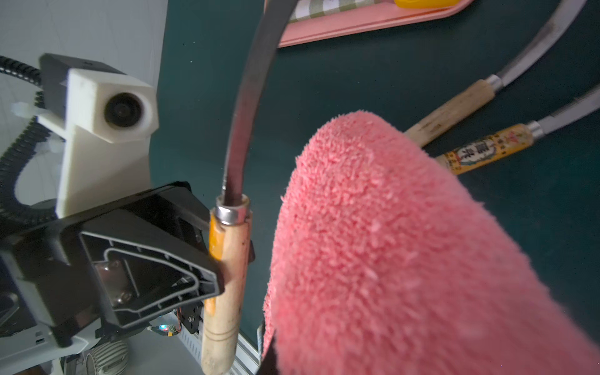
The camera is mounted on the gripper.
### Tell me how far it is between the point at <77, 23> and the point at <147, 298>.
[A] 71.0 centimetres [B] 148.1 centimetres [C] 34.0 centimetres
[A] 71.0 centimetres

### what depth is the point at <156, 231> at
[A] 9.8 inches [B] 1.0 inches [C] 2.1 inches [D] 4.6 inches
[D] 4.6 inches

